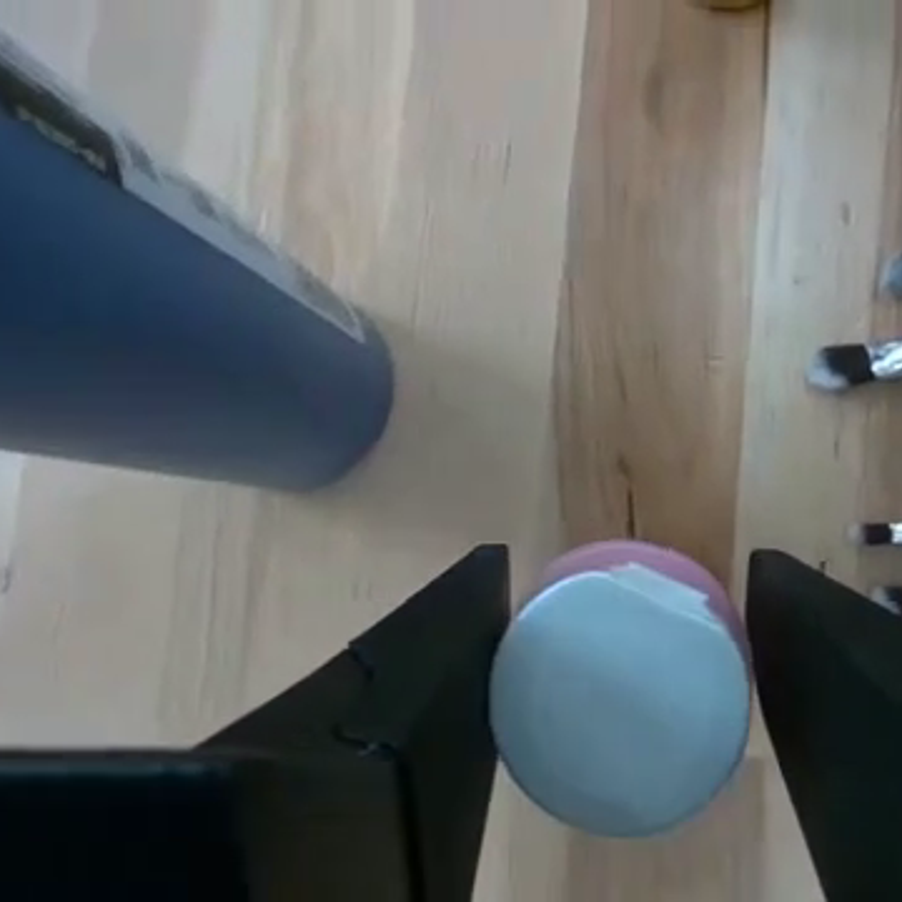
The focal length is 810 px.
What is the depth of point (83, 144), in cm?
9.2
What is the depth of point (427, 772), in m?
0.066
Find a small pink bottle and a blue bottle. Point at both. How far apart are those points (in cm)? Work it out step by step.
Small pink bottle: pixel (617, 702), depth ≈ 8.1 cm
Blue bottle: pixel (16, 299), depth ≈ 8.4 cm
Gap in the image plane ≈ 7.5 cm
Depth gap = 8.4 - 8.1 = 0.3 cm
Total distance = sqrt(gap in the image plane^2 + depth gap^2) = sqrt(7.5^2 + 0.3^2) = 7.5 cm
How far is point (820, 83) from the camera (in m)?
0.187
